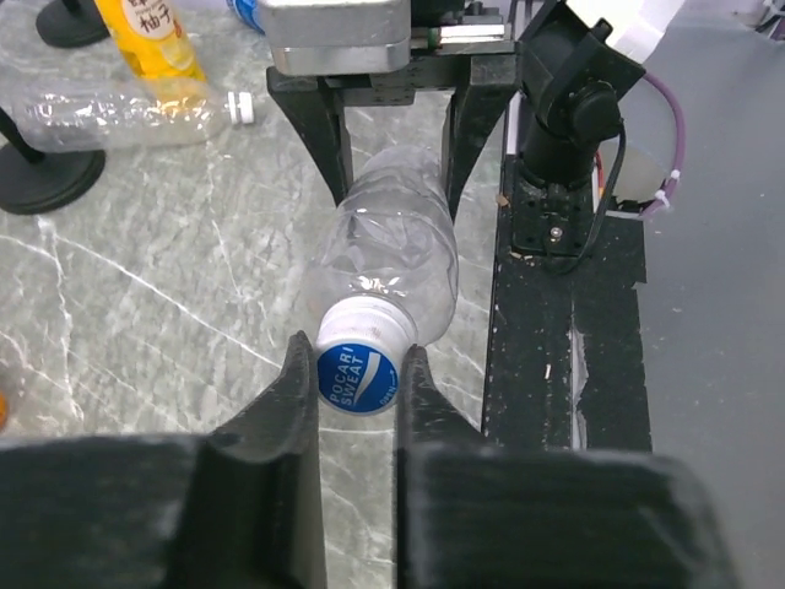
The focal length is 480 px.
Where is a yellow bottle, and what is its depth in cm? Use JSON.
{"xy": [145, 27], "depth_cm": 44.6}
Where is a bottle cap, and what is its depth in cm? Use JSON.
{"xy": [366, 336], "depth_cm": 13.5}
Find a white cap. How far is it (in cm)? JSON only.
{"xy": [241, 101], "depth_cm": 49.0}
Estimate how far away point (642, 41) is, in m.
0.317
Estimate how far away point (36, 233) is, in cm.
45.8
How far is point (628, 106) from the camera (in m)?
0.500
